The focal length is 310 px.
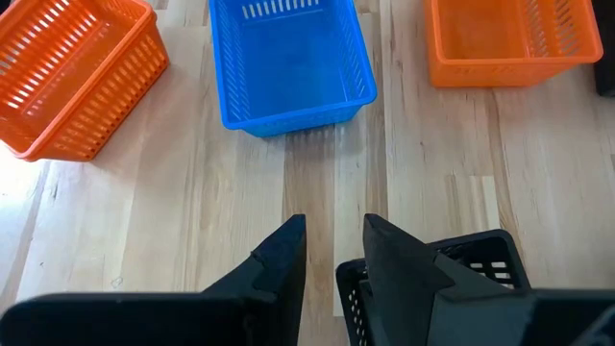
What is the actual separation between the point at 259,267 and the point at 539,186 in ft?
0.905

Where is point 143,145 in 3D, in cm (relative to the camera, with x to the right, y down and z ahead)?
(-15.8, -2.9, 29.3)

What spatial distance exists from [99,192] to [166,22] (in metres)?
0.190

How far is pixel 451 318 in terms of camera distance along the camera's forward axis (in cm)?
5.5

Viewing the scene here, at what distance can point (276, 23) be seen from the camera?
0.318m

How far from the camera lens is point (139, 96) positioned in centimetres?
30.0

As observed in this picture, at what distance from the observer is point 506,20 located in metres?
0.299

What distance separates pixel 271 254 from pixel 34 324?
0.045 metres

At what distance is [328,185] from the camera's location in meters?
0.270

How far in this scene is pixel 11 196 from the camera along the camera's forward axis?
0.947ft

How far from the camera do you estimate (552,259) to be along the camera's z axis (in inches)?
9.45

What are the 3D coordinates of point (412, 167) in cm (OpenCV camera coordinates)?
(8.8, -0.7, 26.8)

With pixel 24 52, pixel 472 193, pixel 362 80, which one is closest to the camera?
pixel 362 80

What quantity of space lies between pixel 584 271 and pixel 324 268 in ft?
0.655

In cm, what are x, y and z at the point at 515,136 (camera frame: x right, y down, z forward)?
(17.8, -3.4, 26.8)

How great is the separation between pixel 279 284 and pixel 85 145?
291 millimetres

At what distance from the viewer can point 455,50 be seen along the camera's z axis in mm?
294

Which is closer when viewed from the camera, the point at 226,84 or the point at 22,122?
the point at 226,84

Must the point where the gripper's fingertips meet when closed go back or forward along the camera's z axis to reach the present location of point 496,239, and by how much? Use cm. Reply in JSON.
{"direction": "forward", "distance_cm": 8.8}

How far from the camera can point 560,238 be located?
0.799 feet

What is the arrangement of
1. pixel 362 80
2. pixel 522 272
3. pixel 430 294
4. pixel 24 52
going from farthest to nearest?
pixel 24 52
pixel 362 80
pixel 522 272
pixel 430 294

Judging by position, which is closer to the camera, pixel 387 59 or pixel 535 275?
pixel 535 275

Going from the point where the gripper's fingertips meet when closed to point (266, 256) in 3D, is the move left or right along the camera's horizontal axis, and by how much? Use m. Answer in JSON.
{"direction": "left", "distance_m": 0.020}

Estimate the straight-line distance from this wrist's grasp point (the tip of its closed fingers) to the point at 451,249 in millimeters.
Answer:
125

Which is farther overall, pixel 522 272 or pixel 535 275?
pixel 535 275

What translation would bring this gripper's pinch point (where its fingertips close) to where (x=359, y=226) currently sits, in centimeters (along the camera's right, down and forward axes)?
(3.1, 2.3, 14.9)

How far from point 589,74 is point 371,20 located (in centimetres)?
20.4
